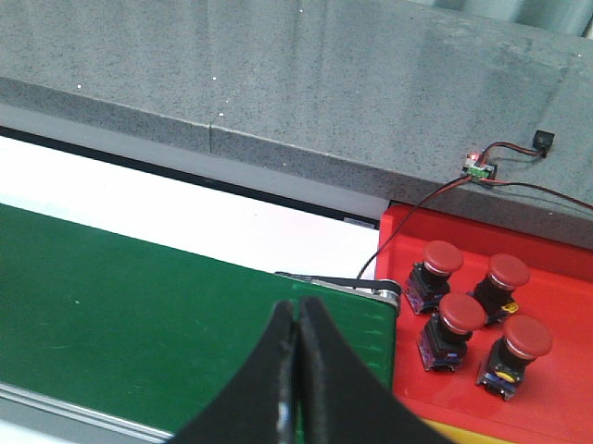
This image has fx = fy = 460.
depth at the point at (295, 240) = 53.1 centimeters
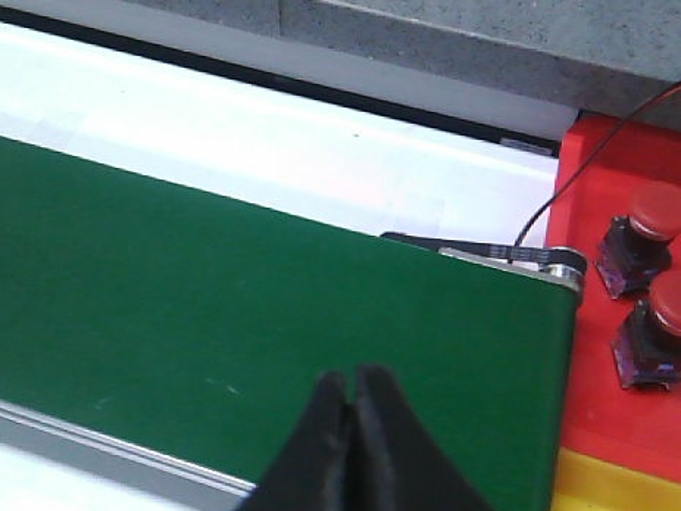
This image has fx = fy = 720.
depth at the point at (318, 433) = 9.1 centimeters
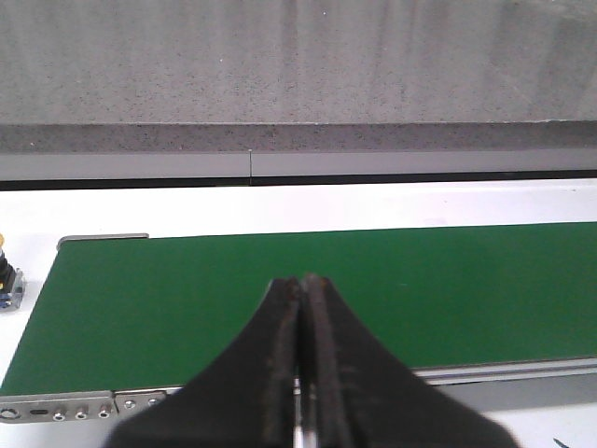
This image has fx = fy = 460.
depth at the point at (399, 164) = 61.0 centimeters
